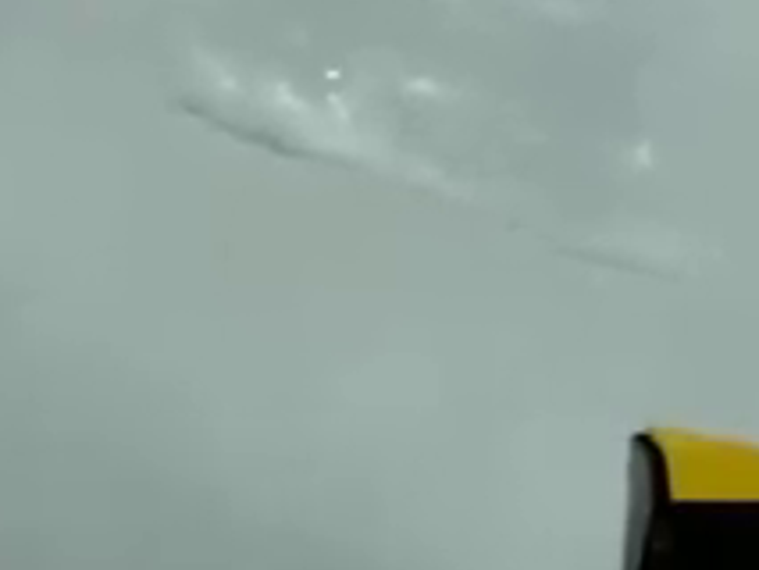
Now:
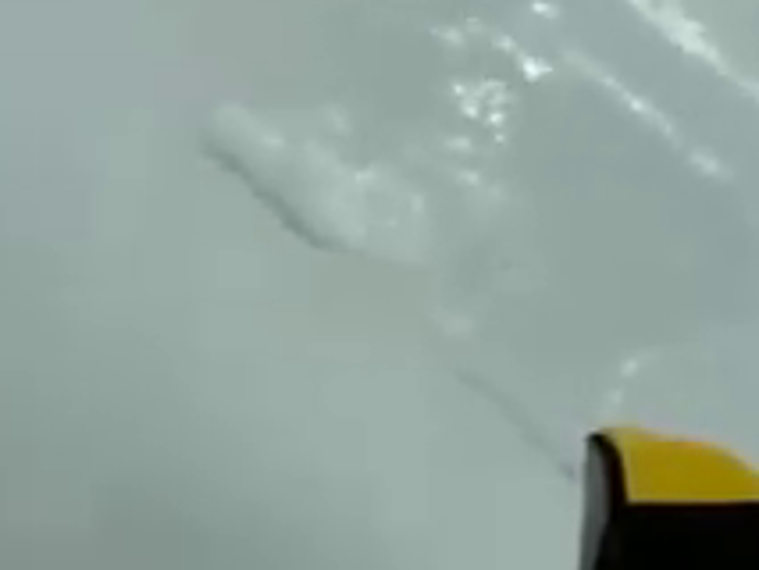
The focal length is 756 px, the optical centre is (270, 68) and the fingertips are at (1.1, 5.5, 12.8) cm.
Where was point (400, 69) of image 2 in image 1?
[305, 4]
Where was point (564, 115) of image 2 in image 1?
[458, 6]
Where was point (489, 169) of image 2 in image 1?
[414, 59]
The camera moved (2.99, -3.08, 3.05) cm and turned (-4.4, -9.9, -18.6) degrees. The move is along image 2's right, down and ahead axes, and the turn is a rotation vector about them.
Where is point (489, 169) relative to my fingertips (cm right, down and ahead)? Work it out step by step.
In image 1: (414, 59)
Lens distortion: small
Without the rotation = (414, 59) rotated by (4.4, 9.9, 18.6) degrees = (558, 70)
Parallax in y = 70 - 169 = -99 px
Pixels from centre = 70 - 68 = 2 px
Depth = (focal length * move down - pixels from centre * move ahead) / parallax = (756 * (-3.08) - 2 * 3.05) / (-99) = (-2328.48 - 6.1) / (-99) = -2334.58 / (-99) = 23.6 cm
Right of the camera: about 7.1 cm
Down from the camera: about 3.3 cm
From the fingertips = (right, down, depth) - fingertips = (7.1, 3.3, 23.6) - (1.1, 5.5, 12.8) = (6.0, -2.2, 10.8) cm
Would closing now pinch that exact spot? no
